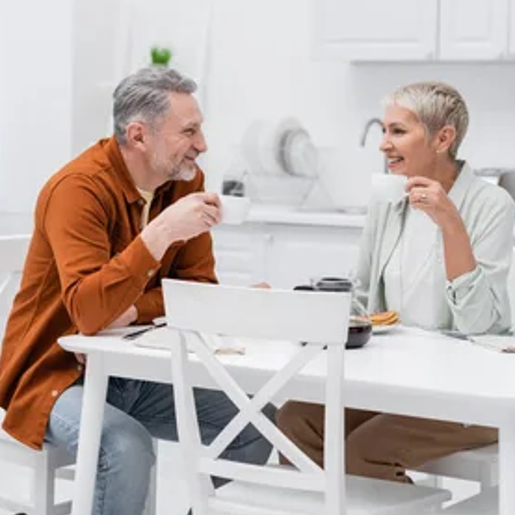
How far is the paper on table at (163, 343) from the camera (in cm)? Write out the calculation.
Opposite edges: (141, 333), (243, 354)
Real span: about 20.5 cm
Span in the image = sqrt((243 - 141)^2 + (354 - 333)^2) = 104 px
Focal length: about 1550 px
Distance from the camera = focal length * real span / span in the image = 1550 * 20.5 / 104 = 305.5 cm
